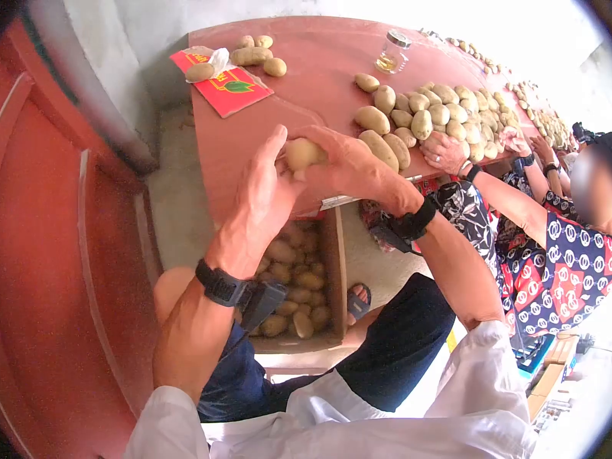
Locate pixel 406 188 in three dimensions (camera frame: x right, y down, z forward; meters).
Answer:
(0.120, -0.049, 0.261)

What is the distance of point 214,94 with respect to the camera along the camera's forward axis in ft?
1.496

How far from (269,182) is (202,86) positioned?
42.5cm

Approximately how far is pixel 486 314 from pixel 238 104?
0.602 meters

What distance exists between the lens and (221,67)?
45.6 cm

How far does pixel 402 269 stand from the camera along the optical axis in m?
0.875

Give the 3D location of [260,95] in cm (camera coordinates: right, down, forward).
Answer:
(-10.2, -30.8, 46.9)

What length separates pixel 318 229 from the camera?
763 mm

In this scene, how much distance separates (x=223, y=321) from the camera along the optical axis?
25.0 centimetres

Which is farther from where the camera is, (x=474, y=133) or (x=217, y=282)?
(x=474, y=133)

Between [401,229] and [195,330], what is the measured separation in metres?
0.300

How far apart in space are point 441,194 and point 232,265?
19.46 inches

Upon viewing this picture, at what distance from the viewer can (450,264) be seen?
25.9 centimetres

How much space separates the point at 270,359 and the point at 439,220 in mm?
695

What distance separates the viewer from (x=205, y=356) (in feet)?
0.778

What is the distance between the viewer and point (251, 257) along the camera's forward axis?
0.252 meters

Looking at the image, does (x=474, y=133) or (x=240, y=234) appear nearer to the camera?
(x=240, y=234)

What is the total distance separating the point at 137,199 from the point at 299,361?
2.595 ft

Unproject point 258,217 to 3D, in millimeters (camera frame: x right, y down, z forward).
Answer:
(-50, -13, 245)

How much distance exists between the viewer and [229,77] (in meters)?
0.473
